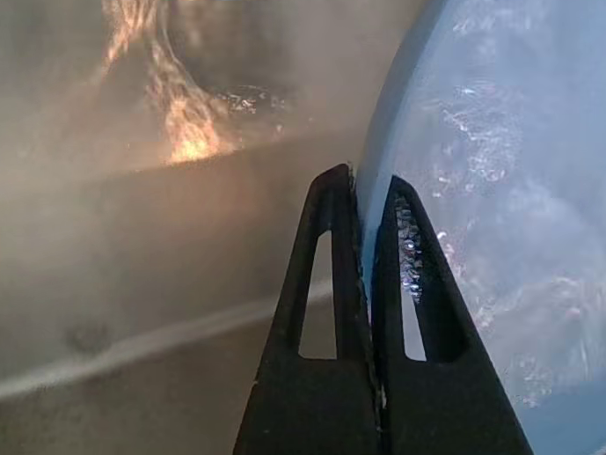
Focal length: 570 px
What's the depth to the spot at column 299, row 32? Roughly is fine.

approx. 35cm

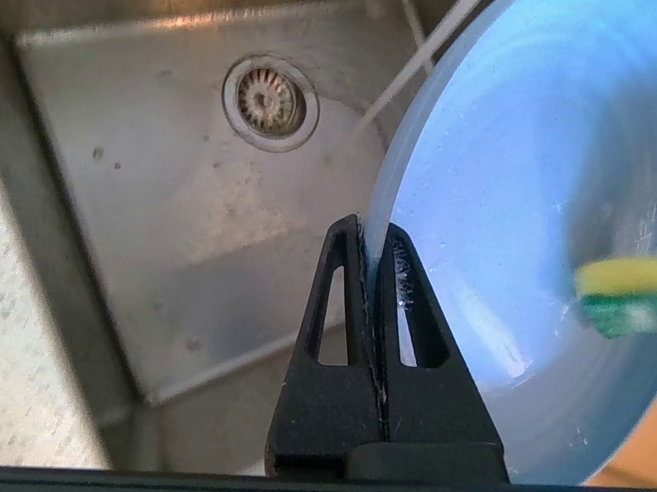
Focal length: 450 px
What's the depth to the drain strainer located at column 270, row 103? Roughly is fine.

approx. 52cm

